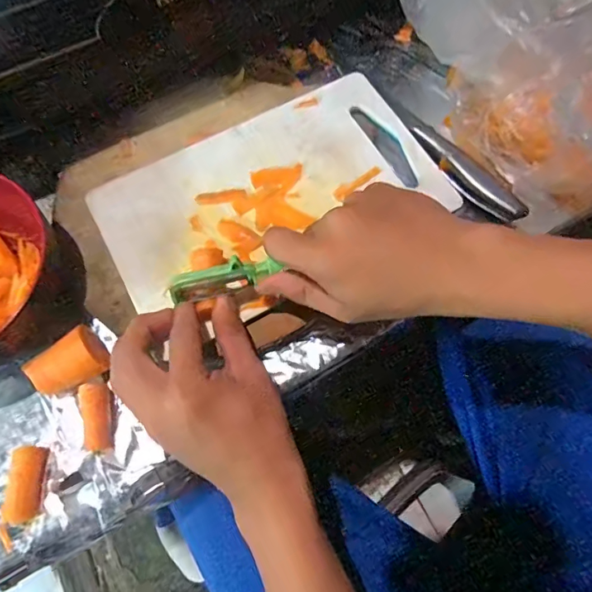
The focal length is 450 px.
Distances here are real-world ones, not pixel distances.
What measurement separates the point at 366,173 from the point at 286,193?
0.205ft

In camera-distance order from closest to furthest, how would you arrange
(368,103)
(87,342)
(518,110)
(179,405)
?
(179,405)
(87,342)
(518,110)
(368,103)

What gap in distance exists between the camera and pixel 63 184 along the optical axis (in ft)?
1.122

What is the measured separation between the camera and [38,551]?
0.904 ft

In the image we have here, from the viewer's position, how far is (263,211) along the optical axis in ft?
1.073

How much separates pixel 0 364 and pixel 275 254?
213mm

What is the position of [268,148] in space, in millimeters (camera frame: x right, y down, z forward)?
(-21, -115, 348)

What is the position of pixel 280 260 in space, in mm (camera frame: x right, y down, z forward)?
(-9, -21, 268)

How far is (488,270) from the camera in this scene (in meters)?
0.238

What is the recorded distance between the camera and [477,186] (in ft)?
1.146

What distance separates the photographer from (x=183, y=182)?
13.45 inches

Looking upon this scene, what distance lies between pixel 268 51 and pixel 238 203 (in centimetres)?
18.3

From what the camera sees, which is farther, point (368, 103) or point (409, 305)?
point (368, 103)

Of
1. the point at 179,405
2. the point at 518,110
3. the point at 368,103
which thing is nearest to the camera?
the point at 179,405

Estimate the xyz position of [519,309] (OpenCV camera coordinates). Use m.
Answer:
(0.118, 0.007, 0.236)

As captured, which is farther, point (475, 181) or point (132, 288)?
point (475, 181)

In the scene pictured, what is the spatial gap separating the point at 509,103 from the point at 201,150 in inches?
9.24

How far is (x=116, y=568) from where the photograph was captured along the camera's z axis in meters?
0.778

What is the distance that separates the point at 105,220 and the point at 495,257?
0.263 meters

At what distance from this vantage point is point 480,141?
0.354m

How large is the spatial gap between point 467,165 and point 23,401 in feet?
1.223

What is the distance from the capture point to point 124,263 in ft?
1.036

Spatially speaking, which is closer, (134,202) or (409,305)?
(409,305)
